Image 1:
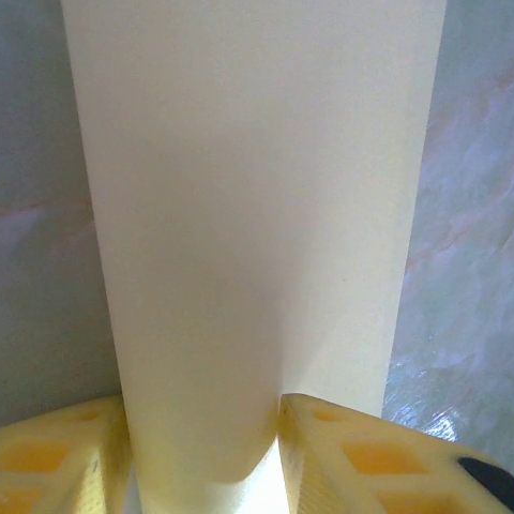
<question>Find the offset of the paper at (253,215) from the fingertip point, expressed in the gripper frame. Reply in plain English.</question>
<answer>The paper at (253,215) is 1cm to the right, 4cm up and 1cm forward.</answer>
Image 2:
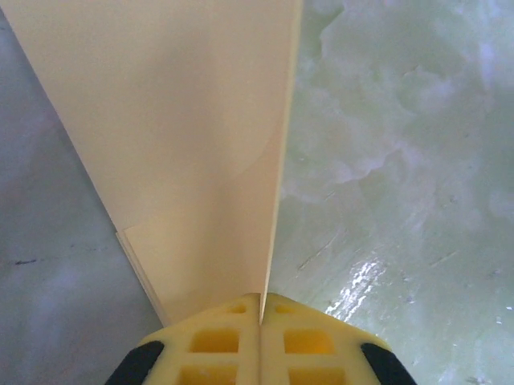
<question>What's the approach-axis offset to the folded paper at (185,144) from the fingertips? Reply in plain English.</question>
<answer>3cm ahead.</answer>
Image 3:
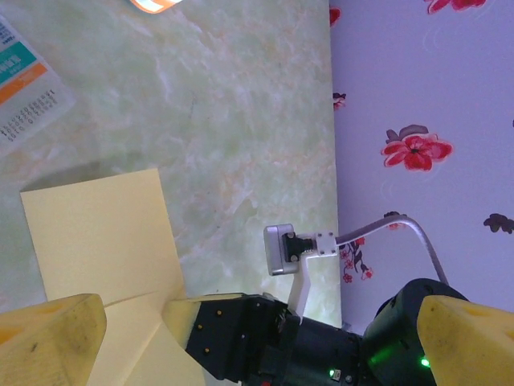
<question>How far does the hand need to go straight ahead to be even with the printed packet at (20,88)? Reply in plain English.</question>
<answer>14cm forward.</answer>
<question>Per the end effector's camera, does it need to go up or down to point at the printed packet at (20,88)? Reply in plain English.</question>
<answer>Up, in its own frame.</answer>
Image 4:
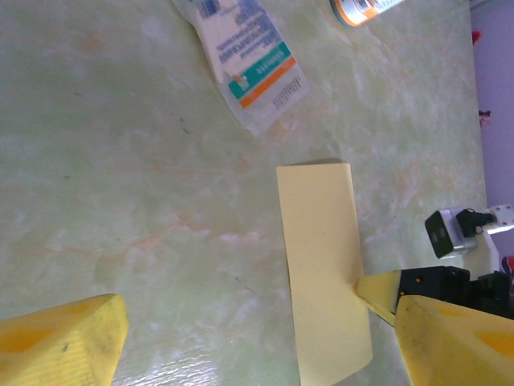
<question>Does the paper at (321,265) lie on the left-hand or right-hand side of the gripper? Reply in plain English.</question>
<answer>Right, no doubt.</answer>
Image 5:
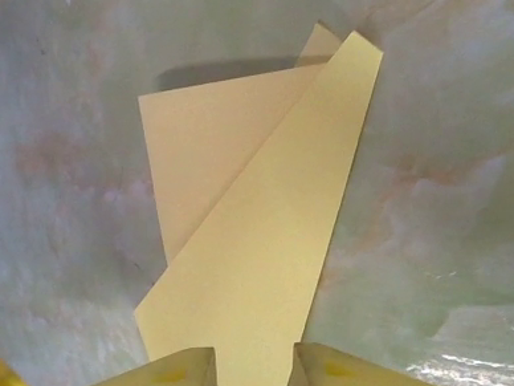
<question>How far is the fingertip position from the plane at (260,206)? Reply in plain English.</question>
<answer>The gap is 6cm.</answer>
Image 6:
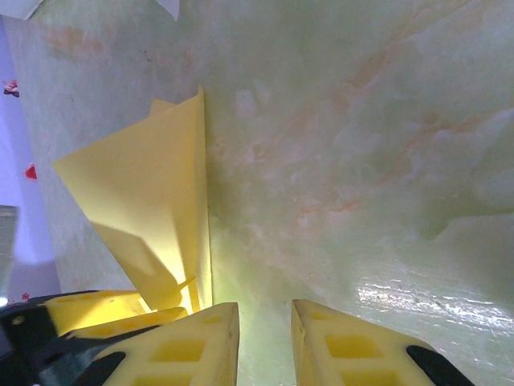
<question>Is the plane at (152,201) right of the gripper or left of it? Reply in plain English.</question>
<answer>From what I can see, left.</answer>
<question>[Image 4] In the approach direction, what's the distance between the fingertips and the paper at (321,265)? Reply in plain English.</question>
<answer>15cm.</answer>
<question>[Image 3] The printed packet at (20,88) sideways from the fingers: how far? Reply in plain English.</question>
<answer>Best guess: 16cm to the left.</answer>
